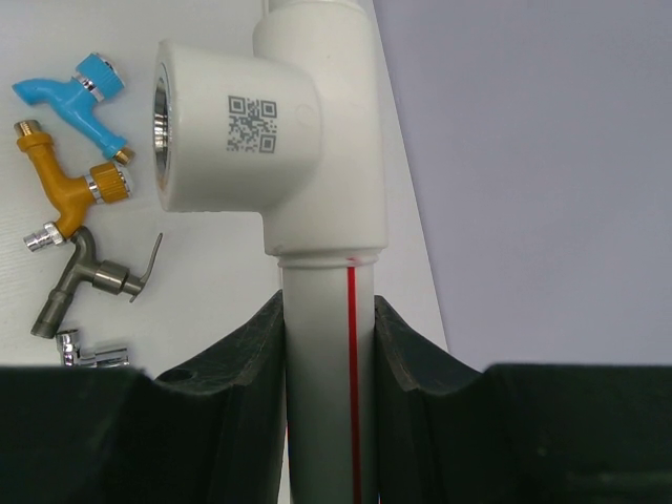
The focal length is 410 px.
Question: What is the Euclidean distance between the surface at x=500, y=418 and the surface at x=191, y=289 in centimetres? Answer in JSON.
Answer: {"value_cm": 46.7}

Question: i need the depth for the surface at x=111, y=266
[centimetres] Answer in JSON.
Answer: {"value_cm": 40.0}

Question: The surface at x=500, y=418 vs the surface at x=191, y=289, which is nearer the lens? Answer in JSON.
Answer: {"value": "surface at x=500, y=418"}

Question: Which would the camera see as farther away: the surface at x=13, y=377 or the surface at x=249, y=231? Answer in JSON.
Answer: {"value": "surface at x=249, y=231"}

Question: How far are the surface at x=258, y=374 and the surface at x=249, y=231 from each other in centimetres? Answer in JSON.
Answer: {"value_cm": 44.1}

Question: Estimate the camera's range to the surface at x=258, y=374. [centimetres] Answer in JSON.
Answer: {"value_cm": 7.7}

